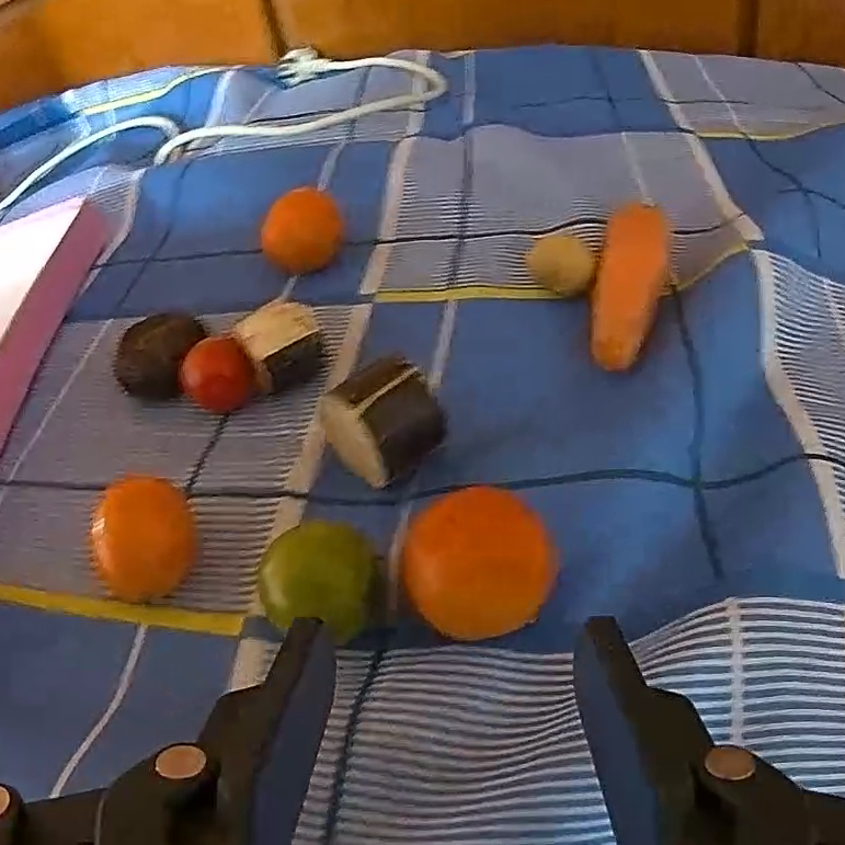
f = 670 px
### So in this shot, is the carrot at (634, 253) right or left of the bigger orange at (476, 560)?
right

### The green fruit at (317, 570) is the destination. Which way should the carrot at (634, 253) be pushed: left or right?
left

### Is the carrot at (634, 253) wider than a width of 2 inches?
No

